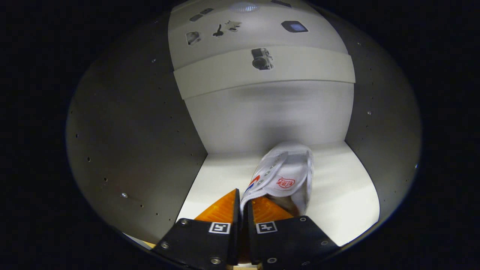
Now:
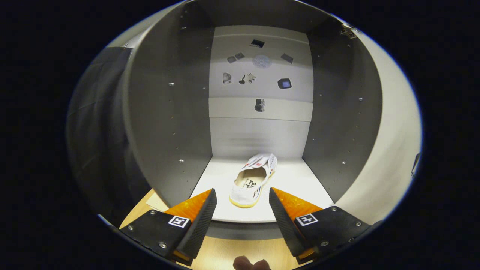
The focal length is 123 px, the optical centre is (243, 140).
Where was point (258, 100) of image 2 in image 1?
[255, 52]
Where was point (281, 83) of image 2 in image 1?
[289, 26]
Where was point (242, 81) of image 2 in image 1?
[218, 32]
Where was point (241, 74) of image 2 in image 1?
[214, 25]
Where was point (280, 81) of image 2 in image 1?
[285, 23]
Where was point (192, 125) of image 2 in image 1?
[141, 124]
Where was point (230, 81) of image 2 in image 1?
[199, 39]
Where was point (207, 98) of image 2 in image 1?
[171, 73]
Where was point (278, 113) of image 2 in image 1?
[299, 68]
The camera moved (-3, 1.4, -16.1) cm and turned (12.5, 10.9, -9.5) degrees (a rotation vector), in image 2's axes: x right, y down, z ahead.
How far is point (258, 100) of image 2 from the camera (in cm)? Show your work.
Same point in image 1: (255, 52)
Lens distortion: too large to triangulate
Depth ≈ 32.7 cm
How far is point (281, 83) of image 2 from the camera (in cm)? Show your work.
Same point in image 1: (289, 26)
Lens distortion: too large to triangulate
Depth ≈ 30.9 cm
